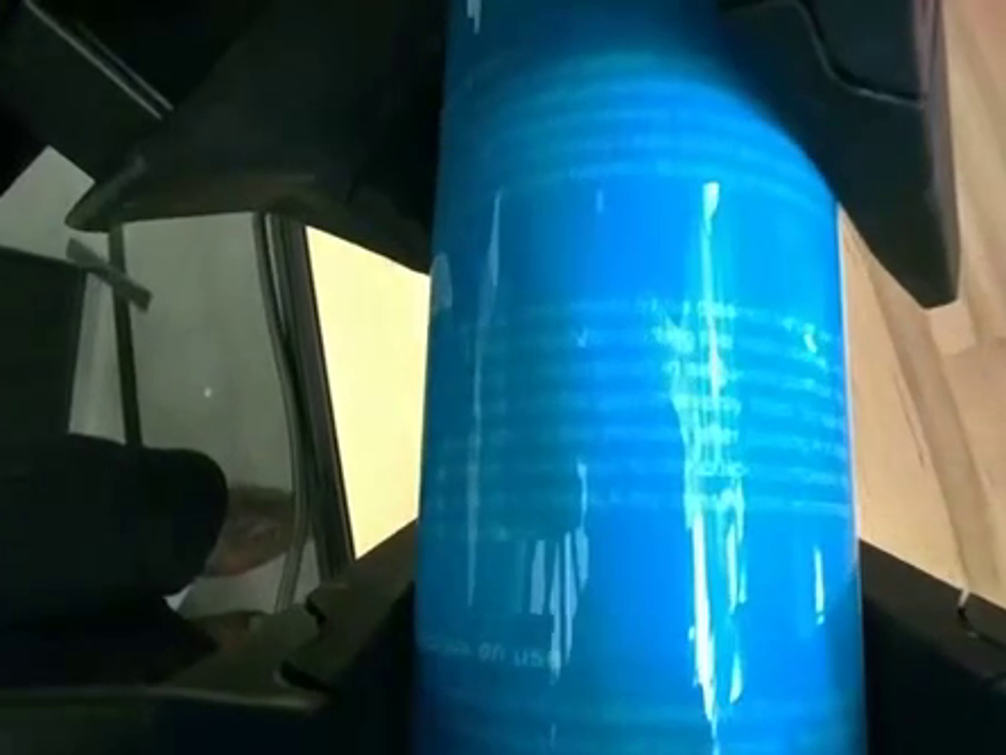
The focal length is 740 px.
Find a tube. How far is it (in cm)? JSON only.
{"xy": [638, 597], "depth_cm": 6.1}
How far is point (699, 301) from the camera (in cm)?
6.5
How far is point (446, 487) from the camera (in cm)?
7.1
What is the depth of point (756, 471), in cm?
6.4
